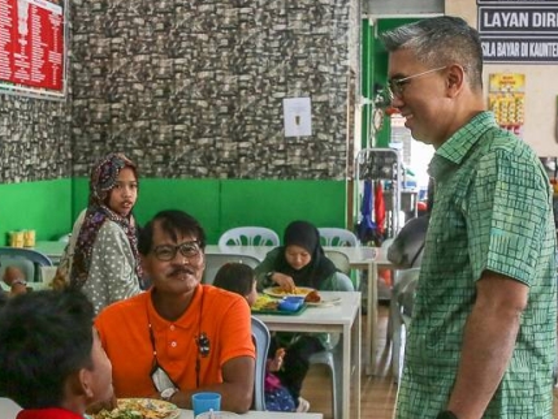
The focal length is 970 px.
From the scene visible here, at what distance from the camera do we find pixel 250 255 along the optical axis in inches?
235

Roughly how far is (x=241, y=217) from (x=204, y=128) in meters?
0.75

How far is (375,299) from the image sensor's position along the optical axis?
5.99 meters

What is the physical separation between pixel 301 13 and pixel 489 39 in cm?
285

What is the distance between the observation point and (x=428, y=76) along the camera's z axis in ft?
6.42

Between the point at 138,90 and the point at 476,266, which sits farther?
the point at 138,90

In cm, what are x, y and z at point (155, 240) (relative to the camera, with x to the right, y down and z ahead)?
(-36, 9, 282)

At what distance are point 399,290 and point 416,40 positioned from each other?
3.84 metres

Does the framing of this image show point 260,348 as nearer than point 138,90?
Yes

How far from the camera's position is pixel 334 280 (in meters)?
4.96

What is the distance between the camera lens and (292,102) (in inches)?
293

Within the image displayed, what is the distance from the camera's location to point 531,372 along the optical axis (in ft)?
6.29

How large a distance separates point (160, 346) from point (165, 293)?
0.15 metres

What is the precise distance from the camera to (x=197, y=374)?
9.04ft

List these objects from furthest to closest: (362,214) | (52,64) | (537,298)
1. (362,214)
2. (52,64)
3. (537,298)

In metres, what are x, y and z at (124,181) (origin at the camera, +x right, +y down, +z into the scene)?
(-0.70, -0.13, 4.34)

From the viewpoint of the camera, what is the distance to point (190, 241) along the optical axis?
2.82 metres

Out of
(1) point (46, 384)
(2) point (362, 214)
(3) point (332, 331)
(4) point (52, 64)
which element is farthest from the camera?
(2) point (362, 214)

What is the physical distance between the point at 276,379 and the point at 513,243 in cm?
213

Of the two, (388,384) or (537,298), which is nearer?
(537,298)

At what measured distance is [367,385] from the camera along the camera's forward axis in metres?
5.95

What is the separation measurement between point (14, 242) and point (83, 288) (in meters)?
2.40

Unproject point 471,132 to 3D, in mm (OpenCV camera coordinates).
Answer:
(371, -149, 1918)
